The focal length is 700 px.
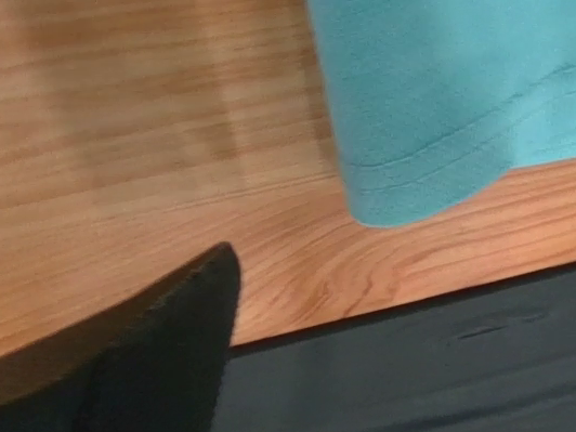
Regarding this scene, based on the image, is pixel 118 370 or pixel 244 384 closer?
pixel 118 370

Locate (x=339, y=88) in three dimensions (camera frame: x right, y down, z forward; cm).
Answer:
(1.1, -2.6, 14.1)

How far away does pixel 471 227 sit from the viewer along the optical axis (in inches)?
7.35

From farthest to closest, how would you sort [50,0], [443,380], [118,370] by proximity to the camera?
[443,380] → [50,0] → [118,370]

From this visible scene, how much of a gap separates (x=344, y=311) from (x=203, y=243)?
4.8 cm

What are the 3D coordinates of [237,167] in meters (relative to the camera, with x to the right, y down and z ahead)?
(-0.011, -0.011, 0.164)

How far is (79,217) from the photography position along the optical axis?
0.17 metres

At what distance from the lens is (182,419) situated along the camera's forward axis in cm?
11.9

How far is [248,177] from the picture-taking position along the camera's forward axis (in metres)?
0.17

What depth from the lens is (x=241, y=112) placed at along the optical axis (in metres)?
0.15

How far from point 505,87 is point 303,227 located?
61 mm

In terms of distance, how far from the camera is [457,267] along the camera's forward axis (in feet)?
0.64

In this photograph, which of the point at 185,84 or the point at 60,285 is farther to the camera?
the point at 60,285

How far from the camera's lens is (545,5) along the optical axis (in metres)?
0.14

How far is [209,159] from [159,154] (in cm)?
1.1

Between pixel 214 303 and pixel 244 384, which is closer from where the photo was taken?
pixel 214 303

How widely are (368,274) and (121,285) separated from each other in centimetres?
6.3

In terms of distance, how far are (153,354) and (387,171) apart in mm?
69

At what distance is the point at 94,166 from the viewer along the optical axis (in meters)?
0.16

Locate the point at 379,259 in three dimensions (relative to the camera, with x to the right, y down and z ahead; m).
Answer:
(0.025, 0.012, 0.190)

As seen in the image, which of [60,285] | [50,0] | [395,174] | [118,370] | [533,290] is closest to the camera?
[118,370]

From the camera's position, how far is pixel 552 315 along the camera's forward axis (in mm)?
214
